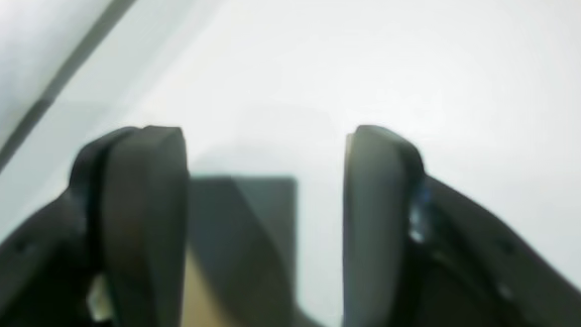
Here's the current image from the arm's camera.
What's the depth of the spot at pixel column 424, row 67 in this frame? (Unit: cm) Digits only.
Answer:
14.0
Estimate depth: the spot at pixel column 325, row 204. (Unit: cm) Digits only.
Answer:
14.1
Distance of the spot at pixel column 447, row 206 relative to the spot at pixel column 543, row 226? (Unit: cm) Digits only.
Answer:
6.6
which one is more distant the spot at pixel column 515, row 181 or the spot at pixel column 447, row 206
Answer:
spot at pixel column 515, row 181
how far away is the spot at pixel column 8, row 32 from the camera in this shot
(Unit: cm) Digits only.
Answer:
13.7
